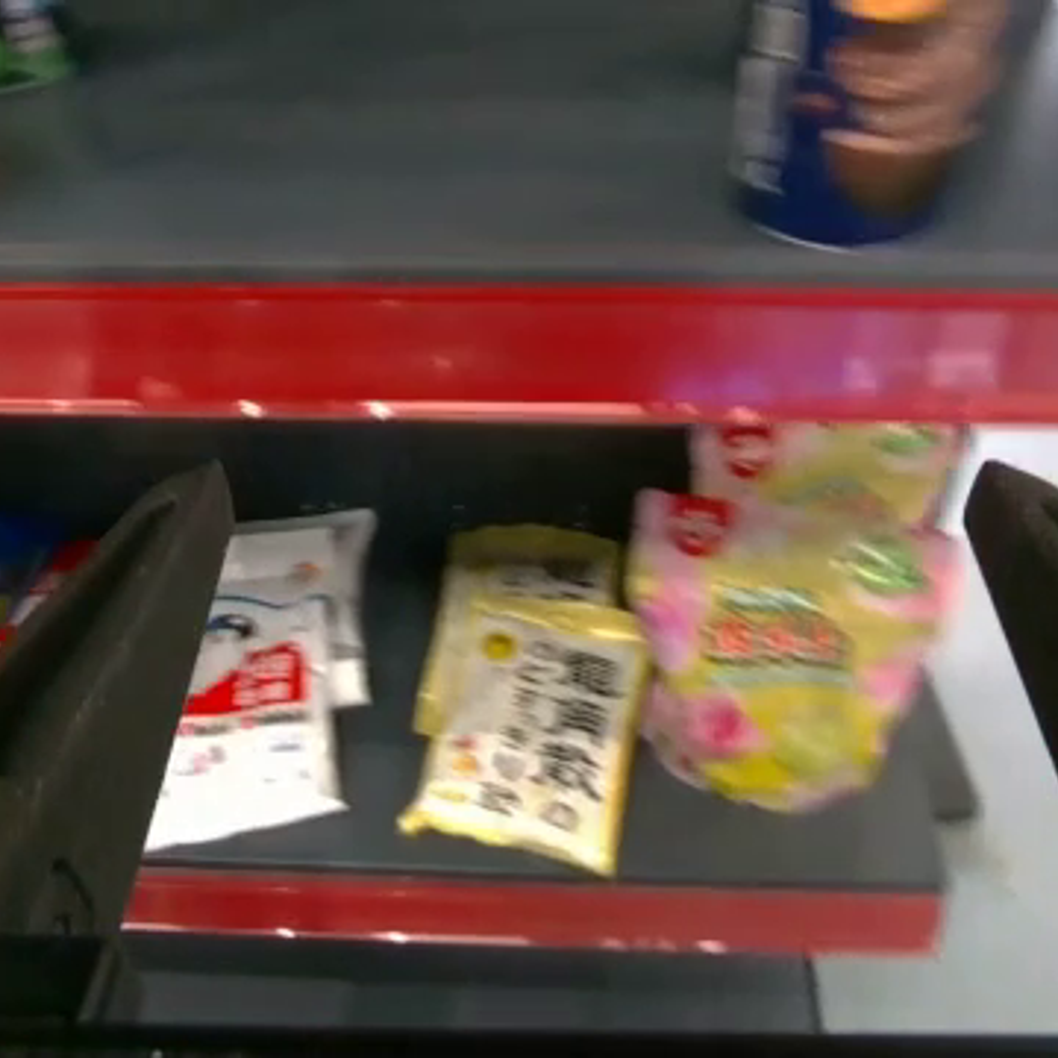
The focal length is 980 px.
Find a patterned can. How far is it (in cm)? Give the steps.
Position in the image: (865, 72)
Endpoints: (736, 123), (974, 123)
Span in the image = 974 - 736 = 238 px
True span ≈ 6.6 cm
Depth = focal length × true span / span in the image = 980 × 6.6 / 238 = 27.2 cm
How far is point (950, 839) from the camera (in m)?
1.150
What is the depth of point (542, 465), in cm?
75.6
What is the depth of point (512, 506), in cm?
78.5
